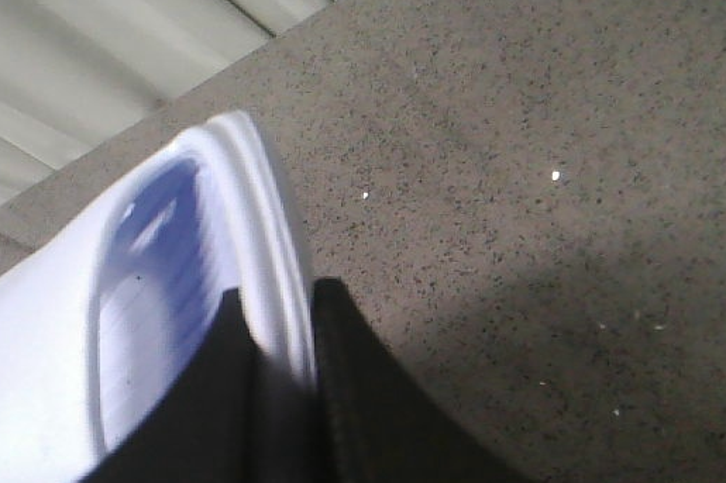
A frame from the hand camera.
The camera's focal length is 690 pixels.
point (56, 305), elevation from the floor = 9.2 in.
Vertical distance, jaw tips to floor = 8.7 in.
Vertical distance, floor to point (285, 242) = 9.4 in.
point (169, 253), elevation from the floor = 8.5 in.
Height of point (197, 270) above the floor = 8.4 in.
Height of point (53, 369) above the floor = 9.1 in.
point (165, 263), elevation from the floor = 8.5 in.
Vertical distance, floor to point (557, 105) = 0.0 in.
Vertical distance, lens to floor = 11.9 in.
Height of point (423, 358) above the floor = 0.0 in.
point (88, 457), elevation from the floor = 8.9 in.
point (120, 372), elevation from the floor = 8.3 in.
